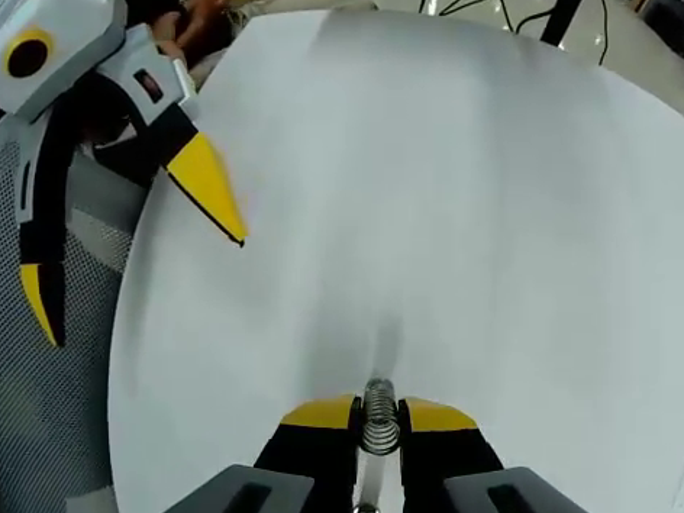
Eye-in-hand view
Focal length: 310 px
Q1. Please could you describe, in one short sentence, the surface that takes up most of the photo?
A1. It is a smooth, white tabletop with a curved edge.

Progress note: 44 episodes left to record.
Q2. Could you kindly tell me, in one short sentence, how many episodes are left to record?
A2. There are 44 episodes left to record.

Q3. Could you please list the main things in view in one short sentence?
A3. A metal coil spring, two black grippers with yellow tips, a white table and some dark cables are in view.

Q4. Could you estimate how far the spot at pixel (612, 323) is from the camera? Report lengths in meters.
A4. 0.159 metres

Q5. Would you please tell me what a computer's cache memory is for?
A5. Quick access to frequently used data

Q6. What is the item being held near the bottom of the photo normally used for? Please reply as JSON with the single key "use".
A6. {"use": "storing and releasing mechanical energy by being compressed or stretched"}

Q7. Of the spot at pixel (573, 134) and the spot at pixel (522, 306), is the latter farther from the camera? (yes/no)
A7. no

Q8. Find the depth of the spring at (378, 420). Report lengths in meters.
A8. 0.096 metres

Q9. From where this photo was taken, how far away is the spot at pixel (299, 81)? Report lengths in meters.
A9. 0.251 metres

